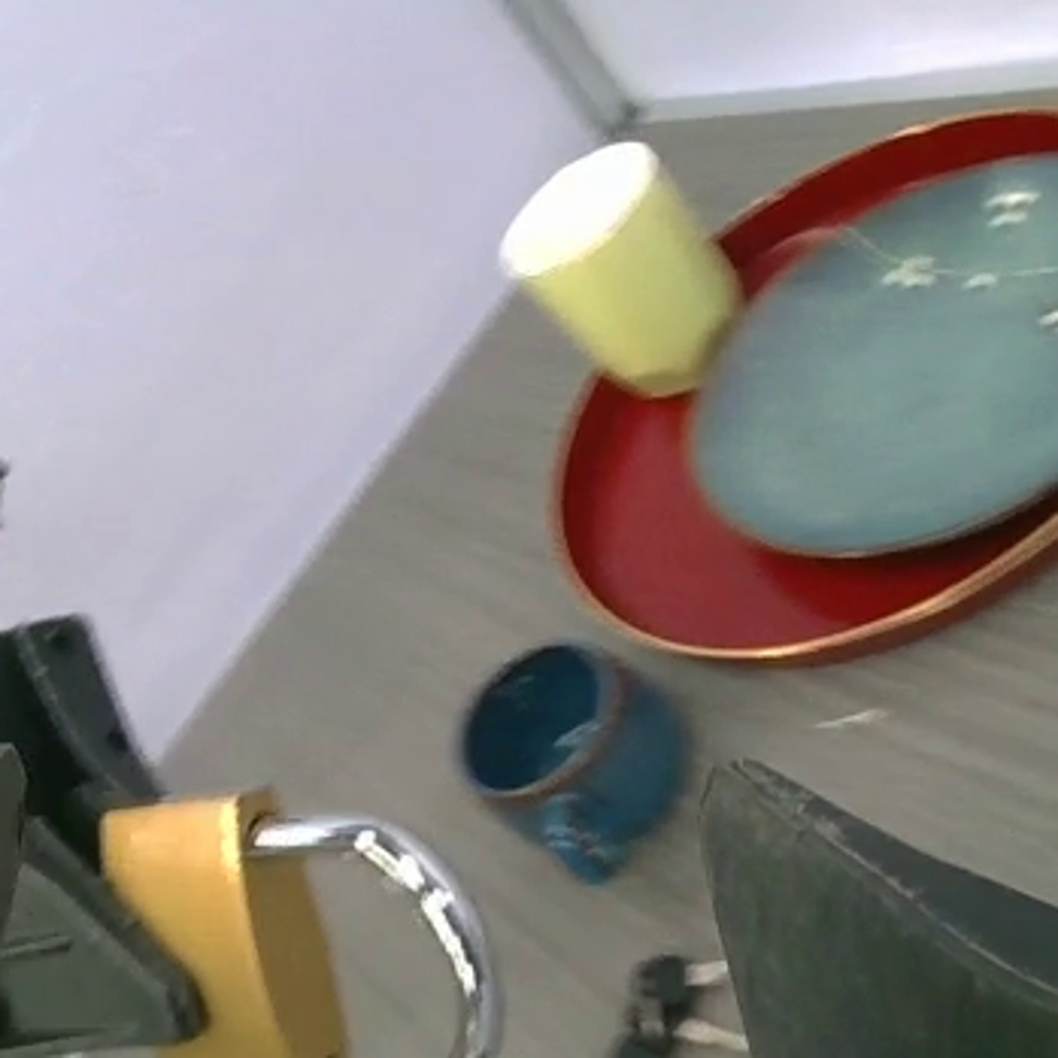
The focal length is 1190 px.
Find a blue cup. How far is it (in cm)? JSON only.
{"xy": [598, 789], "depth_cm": 46.6}
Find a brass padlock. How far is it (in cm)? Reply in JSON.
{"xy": [207, 871], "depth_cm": 22.8}
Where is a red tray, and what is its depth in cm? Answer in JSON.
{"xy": [680, 583], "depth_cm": 55.5}
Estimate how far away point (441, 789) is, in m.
0.595
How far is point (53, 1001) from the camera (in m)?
0.264
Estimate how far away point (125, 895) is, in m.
0.248
